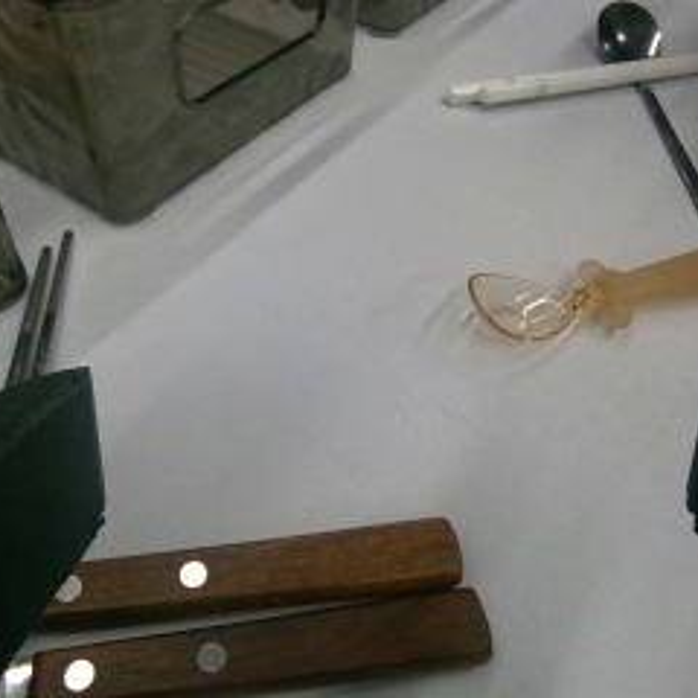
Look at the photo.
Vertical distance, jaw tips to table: 6.3 cm
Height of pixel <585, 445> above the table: 0.0 cm
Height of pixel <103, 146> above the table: 3.2 cm
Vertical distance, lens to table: 15.6 cm
